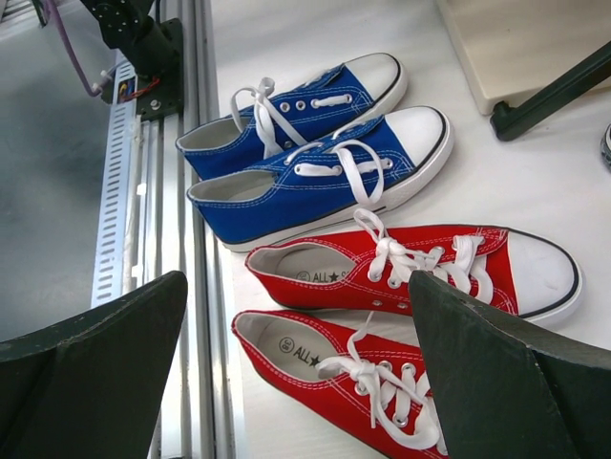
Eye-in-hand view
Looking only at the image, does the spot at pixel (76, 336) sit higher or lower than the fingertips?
Lower
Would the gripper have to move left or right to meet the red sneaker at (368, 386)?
Right
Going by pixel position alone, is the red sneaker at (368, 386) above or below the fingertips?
Below
